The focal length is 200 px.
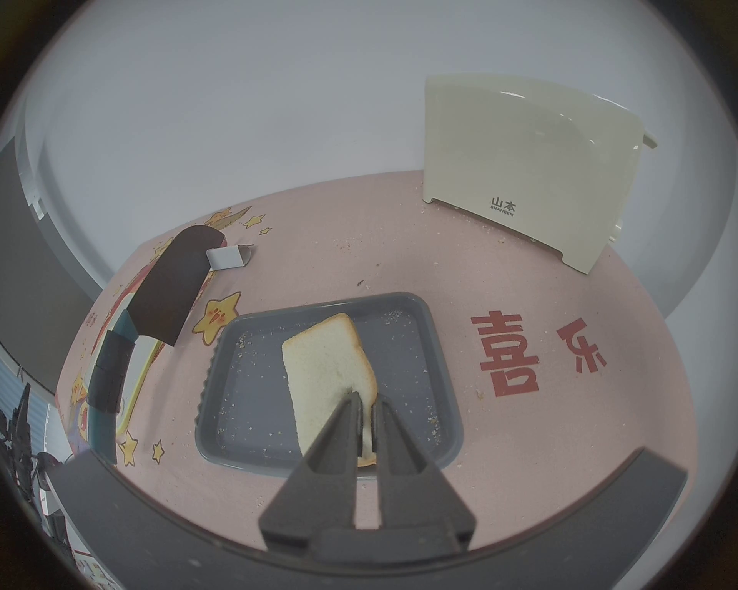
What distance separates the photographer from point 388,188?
11.96 inches

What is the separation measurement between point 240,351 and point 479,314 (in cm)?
18.3

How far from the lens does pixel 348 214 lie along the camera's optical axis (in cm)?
25.8

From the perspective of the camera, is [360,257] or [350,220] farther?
[350,220]

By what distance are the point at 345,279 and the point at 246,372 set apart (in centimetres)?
11.0

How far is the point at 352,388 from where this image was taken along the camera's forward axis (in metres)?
0.086

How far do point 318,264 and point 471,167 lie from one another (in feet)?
0.627

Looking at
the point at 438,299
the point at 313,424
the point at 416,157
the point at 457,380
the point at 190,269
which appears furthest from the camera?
the point at 416,157

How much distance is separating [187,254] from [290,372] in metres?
0.203

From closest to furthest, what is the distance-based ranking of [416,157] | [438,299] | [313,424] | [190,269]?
[313,424] → [438,299] → [190,269] → [416,157]

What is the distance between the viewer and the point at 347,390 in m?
0.086

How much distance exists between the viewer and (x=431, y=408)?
0.099 m

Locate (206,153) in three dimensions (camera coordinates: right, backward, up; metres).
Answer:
(-0.349, -0.299, 0.306)

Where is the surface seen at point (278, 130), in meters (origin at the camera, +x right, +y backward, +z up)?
(-0.168, -0.291, 0.310)

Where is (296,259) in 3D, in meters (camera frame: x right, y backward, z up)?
(-0.078, -0.208, 0.039)

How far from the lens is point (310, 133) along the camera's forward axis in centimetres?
30.1

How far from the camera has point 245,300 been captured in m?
0.177

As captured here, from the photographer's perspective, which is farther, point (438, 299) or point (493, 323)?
point (438, 299)

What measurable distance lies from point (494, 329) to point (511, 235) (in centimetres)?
13.2

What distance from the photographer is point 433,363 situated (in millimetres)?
109

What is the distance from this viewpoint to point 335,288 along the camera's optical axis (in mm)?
171

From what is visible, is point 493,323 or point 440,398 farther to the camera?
point 493,323

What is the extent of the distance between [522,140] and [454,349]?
0.617 ft
